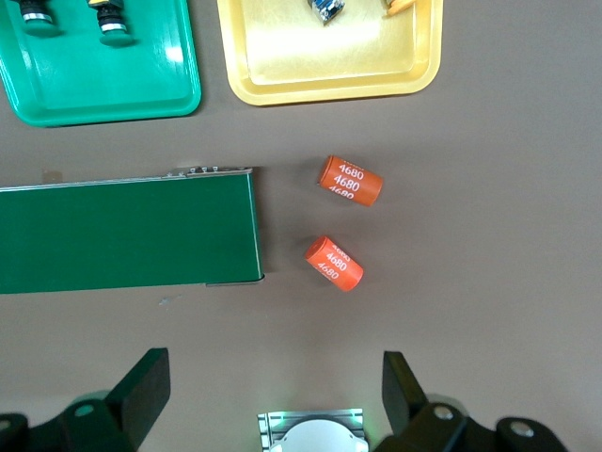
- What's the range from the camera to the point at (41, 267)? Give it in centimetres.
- Around 50.3 centimetres
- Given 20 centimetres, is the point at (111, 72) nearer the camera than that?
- No
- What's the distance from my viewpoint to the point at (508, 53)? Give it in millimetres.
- Around 465 millimetres
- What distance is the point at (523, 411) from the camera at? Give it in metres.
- Around 0.674 metres
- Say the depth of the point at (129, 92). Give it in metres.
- Around 0.488 metres
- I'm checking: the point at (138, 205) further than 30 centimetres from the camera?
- Yes
